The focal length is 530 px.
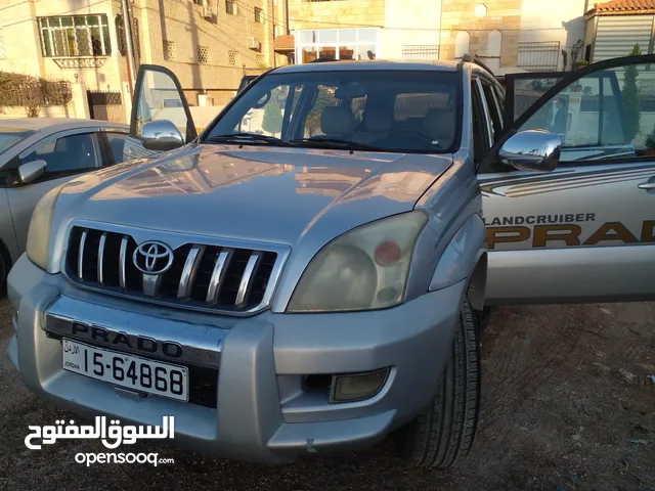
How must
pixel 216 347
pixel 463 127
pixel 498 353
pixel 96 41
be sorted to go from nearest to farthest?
pixel 216 347, pixel 463 127, pixel 498 353, pixel 96 41

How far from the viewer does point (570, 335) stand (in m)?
3.65

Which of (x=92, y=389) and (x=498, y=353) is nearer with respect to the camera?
(x=92, y=389)

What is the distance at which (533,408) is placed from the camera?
2725mm

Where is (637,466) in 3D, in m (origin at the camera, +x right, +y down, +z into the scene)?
(1.32, 0.95, 2.28)

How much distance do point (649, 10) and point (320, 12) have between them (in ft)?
46.8

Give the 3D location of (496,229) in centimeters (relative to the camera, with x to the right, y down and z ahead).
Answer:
(93, -9, 294)

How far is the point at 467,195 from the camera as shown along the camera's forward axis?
2.26 meters

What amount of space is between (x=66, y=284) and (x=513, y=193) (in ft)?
7.27

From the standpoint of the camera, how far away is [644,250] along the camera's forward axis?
2.94 meters

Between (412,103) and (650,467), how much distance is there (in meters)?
2.04

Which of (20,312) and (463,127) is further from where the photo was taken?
(463,127)

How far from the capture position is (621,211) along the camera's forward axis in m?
2.91

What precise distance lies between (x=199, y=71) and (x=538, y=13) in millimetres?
18334

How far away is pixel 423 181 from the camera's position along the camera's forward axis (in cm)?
205

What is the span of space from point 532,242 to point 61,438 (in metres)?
2.57

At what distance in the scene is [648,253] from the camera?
9.64 ft

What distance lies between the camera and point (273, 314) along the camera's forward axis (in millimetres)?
1607

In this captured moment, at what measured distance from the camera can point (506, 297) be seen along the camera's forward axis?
9.79ft

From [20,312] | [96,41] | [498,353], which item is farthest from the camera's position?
[96,41]

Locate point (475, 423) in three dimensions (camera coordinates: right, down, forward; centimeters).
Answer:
(58, 70, 208)

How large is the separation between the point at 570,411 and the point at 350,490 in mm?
1280

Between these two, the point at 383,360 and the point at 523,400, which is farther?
the point at 523,400
